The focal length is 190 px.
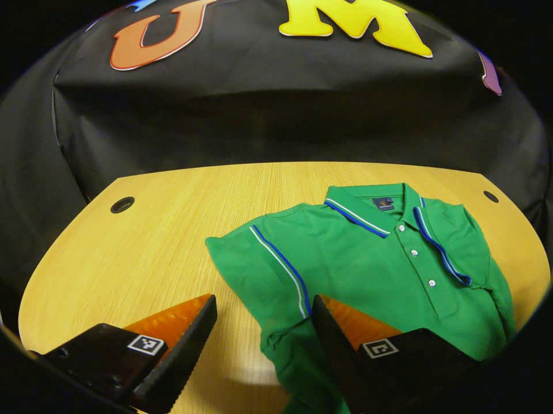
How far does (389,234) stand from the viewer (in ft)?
0.62

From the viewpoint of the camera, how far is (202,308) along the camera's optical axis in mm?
101

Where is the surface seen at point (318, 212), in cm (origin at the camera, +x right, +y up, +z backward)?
(5.1, -0.8, -22.1)

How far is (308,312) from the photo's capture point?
12.5 centimetres

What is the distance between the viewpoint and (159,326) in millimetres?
68

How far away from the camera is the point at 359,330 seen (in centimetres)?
7.3

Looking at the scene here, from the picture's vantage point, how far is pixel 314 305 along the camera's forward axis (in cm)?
12.0

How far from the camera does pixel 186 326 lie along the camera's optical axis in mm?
75

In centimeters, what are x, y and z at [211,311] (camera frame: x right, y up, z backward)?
(-4.7, -8.7, -10.8)

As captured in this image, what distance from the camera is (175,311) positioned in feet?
0.29

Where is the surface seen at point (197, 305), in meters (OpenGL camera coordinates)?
(-0.054, -0.078, -0.104)

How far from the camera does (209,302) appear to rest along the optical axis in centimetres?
11.1

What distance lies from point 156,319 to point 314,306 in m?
0.11
